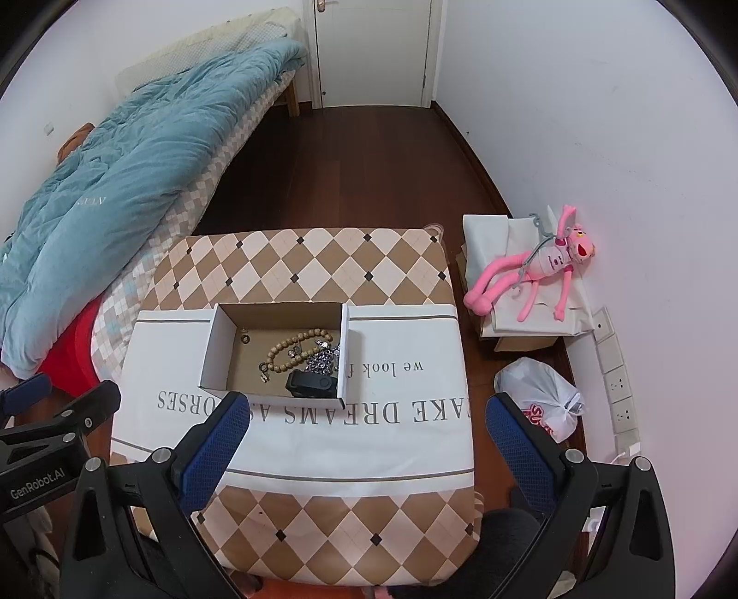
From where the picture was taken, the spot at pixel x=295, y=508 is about 29 centimetres away.
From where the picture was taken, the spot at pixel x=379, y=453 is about 33 centimetres away.
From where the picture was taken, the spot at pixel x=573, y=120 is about 53 centimetres away.
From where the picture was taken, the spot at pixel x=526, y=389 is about 67 centimetres away.
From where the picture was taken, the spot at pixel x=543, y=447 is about 7 centimetres away.
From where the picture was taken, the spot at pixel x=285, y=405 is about 35 centimetres away.
